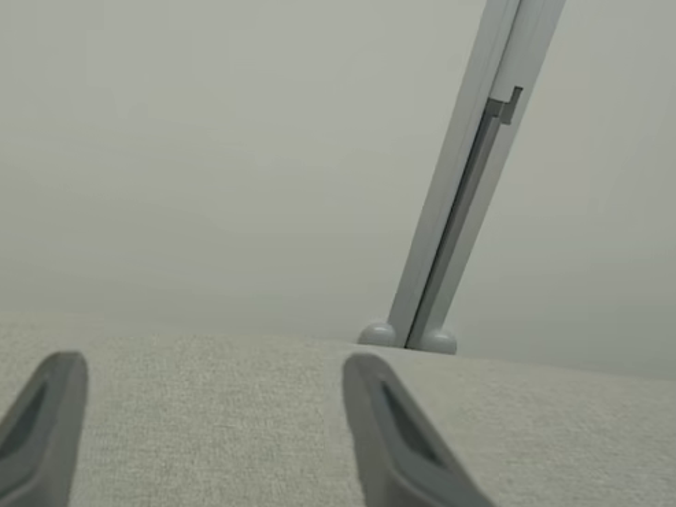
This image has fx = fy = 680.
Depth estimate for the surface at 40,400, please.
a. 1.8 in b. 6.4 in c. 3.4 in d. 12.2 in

c

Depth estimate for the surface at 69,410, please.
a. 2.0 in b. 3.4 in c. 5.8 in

b

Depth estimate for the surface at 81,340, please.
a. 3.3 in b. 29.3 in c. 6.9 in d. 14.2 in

d

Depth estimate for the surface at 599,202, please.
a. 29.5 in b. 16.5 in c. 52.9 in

a

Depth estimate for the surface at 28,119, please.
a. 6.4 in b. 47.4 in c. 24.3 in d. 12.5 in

c

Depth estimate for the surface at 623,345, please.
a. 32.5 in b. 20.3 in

a

